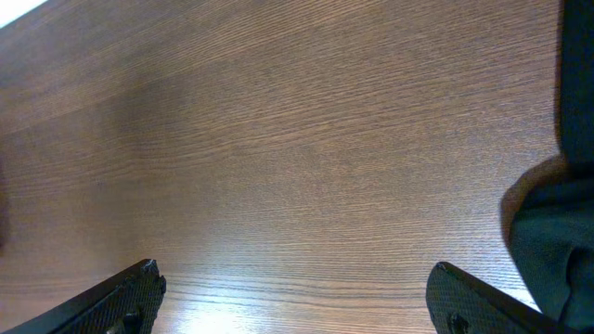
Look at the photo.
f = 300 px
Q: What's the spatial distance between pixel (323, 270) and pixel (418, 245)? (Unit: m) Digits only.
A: 0.095
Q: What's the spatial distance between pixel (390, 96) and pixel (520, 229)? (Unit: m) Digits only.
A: 0.144
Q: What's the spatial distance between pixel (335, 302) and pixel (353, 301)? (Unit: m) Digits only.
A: 0.019
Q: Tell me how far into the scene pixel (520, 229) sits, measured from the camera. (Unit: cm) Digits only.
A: 22.7
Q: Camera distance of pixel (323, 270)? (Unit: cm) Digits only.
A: 30.3
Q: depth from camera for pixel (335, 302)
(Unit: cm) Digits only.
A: 30.3
